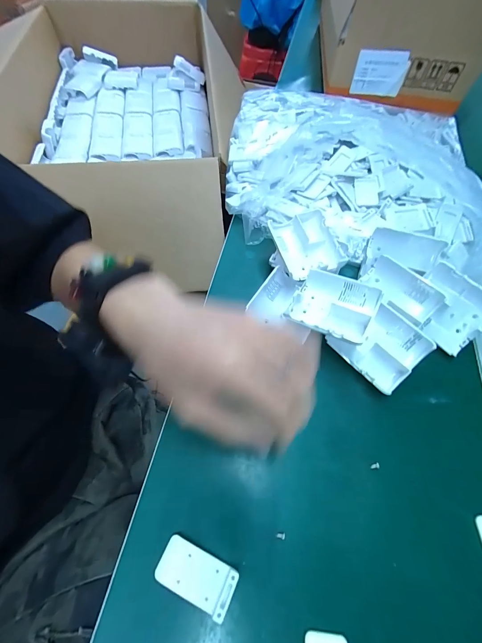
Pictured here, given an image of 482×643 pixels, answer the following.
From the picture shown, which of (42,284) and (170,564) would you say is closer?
(170,564)

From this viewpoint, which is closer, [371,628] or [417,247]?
[371,628]

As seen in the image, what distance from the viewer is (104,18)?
28.86 inches

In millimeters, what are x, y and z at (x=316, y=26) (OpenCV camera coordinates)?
(213, -825, 804)

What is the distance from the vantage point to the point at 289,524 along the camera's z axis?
232 millimetres

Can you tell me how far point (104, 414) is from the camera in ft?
1.166

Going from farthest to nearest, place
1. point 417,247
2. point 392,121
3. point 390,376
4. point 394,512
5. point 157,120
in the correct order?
point 157,120 > point 392,121 > point 417,247 > point 390,376 > point 394,512

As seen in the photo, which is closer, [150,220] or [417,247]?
[417,247]

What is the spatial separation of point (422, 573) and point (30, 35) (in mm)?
1223

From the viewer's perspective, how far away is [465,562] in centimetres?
21.5

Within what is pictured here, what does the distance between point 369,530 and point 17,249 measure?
1.160 feet

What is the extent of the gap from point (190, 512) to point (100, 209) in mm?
374

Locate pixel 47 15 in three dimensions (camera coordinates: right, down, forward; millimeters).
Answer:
(-457, -722, 677)

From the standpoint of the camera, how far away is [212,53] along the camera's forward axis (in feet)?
2.532

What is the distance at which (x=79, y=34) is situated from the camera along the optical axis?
745 mm

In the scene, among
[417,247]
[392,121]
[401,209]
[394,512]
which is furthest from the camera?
[392,121]

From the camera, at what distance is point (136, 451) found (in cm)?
36.3

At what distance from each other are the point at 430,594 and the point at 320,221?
1.126 feet

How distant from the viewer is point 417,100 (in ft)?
1.771

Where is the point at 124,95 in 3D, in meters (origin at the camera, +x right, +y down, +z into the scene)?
(-0.291, -0.566, 0.717)

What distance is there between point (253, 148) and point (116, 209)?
20.9cm

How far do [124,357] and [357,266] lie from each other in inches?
11.33

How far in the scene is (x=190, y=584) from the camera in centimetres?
20.2
